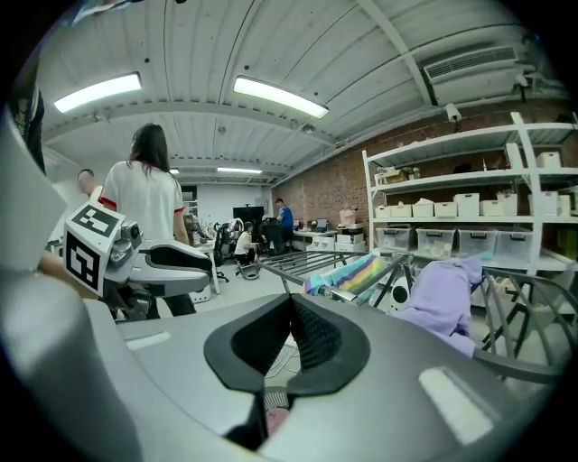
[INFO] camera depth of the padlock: Not visible.
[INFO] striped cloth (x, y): x=348, y=274
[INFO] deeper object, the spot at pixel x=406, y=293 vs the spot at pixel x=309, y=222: The spot at pixel x=309, y=222.
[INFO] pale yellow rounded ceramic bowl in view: NO.
